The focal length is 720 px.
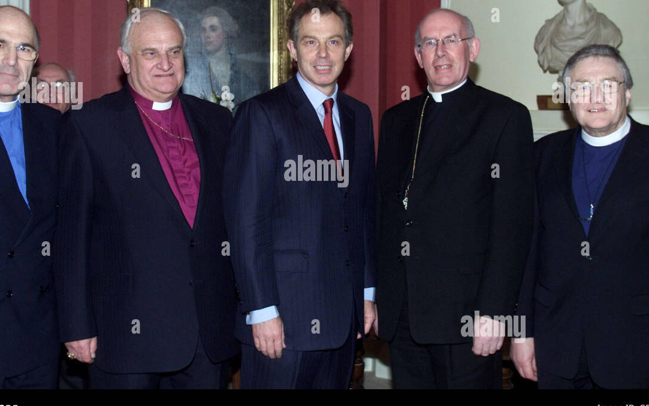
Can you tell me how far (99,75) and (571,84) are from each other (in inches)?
133

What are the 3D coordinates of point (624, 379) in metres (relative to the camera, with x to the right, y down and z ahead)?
(0.96, 0.56, 2.30)

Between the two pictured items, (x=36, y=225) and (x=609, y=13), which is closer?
(x=36, y=225)

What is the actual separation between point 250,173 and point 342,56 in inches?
22.0

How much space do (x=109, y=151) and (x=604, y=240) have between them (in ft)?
5.50

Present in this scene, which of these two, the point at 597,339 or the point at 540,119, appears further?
the point at 540,119

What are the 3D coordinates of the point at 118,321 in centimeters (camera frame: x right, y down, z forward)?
(-70, 40, 242)

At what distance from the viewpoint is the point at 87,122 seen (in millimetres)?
2435

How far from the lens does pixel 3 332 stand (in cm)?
232

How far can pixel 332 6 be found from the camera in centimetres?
253

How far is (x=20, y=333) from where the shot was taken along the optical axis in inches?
92.7

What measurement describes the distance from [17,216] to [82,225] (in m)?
0.21

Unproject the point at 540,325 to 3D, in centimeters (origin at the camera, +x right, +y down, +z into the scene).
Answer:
(74, 42, 247)

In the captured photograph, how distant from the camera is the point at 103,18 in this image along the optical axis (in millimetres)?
4785

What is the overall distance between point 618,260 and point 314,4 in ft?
4.41

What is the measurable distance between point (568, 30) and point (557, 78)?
1.07ft

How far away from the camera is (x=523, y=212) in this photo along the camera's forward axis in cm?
245

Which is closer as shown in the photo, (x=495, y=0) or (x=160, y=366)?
(x=160, y=366)

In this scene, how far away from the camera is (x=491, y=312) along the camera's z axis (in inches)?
94.7

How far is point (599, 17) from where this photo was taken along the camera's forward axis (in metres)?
4.64

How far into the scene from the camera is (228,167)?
2.43 metres
